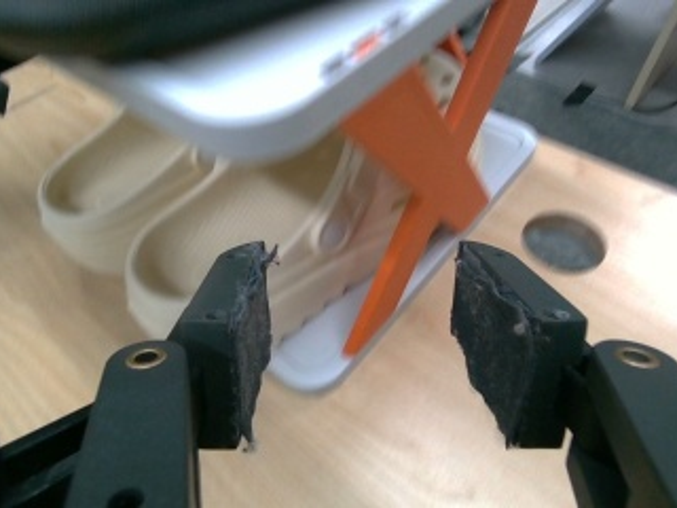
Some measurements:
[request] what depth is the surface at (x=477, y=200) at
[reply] 272 mm.
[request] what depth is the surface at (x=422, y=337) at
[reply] 260 mm.
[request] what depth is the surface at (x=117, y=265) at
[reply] 269 mm.
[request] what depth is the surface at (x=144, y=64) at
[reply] 128 mm.
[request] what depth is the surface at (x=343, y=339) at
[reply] 249 mm.
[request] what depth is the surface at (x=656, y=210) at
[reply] 306 mm.
